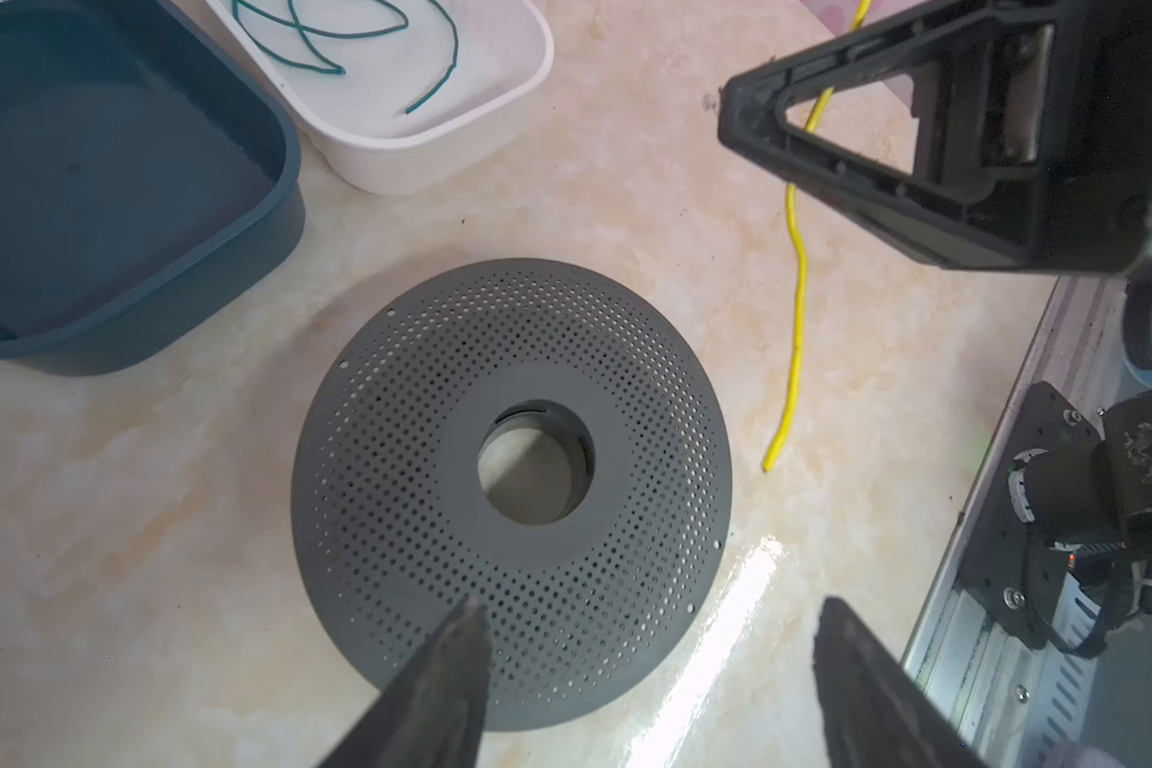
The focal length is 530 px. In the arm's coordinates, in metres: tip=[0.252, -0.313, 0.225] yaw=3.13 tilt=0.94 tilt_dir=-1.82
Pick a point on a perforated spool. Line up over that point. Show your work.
Perforated spool: pixel (592, 586)
Spot straight below the gripper: (535, 608)
Error right in the image ≈ 0.024 m
Error up in the image ≈ 0.008 m
Image right, in the arm's axes = (cos(yaw), sin(yaw)) = (cos(3.13), sin(3.13)) = (-1.000, 0.012)
Image up, in the arm's axes = (-sin(yaw), cos(yaw)) = (-0.012, -1.000)
Move = error right × image right + error up × image up = 0.024 × (-1.000, 0.012) + 0.008 × (-0.012, -1.000) = (-0.024, -0.008) m
Goal = tip + move = (0.252, -0.313) + (-0.024, -0.008) = (0.228, -0.321) m
Distance to move = √((-0.024)² + (-0.008)²) = 0.025 m
Lined up before the move (within 0.02 m)? 0.025 ≥ 0.02, so no
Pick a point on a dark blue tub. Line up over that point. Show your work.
Dark blue tub: pixel (113, 205)
Spot straight below the gripper: (535, 608)
Error right in the image ≈ -0.237 m
Error up in the image ≈ 0.187 m
Image right, in the arm's axes = (cos(yaw), sin(yaw)) = (cos(3.13), sin(3.13)) = (-1.000, 0.012)
Image up, in the arm's axes = (-sin(yaw), cos(yaw)) = (-0.012, -1.000)
Move = error right × image right + error up × image up = -0.237 × (-1.000, 0.012) + 0.187 × (-0.012, -1.000) = (0.235, -0.190) m
Goal = tip + move = (0.252, -0.313) + (0.235, -0.190) = (0.487, -0.503) m
Distance to move = √(0.235² + (-0.190)²) = 0.302 m
Lined up before the move (within 0.02 m)? 0.302 ≥ 0.02, so no
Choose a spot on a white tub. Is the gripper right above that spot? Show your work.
White tub: pixel (389, 153)
Spot straight below the gripper: (535, 608)
Error right in the image ≈ -0.096 m
Error up in the image ≈ 0.211 m
Image right, in the arm's axes = (cos(yaw), sin(yaw)) = (cos(3.13), sin(3.13)) = (-1.000, 0.012)
Image up, in the arm's axes = (-sin(yaw), cos(yaw)) = (-0.012, -1.000)
Move = error right × image right + error up × image up = -0.096 × (-1.000, 0.012) + 0.211 × (-0.012, -1.000) = (0.093, -0.212) m
Goal = tip + move = (0.252, -0.313) + (0.093, -0.212) = (0.345, -0.525) m
Distance to move = √(0.093² + (-0.212)²) = 0.232 m
Lined up (within 0.02 m)? 0.232 ≥ 0.02, so no
